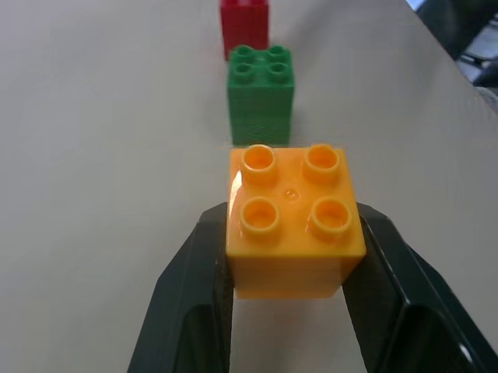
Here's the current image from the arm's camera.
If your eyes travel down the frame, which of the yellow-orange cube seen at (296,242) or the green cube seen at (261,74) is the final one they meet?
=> the yellow-orange cube
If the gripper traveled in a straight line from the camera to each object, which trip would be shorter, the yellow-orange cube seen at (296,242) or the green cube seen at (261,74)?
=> the yellow-orange cube
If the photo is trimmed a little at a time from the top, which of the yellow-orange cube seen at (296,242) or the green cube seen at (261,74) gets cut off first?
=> the green cube
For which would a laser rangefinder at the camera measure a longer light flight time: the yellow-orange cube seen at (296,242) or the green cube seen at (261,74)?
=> the green cube
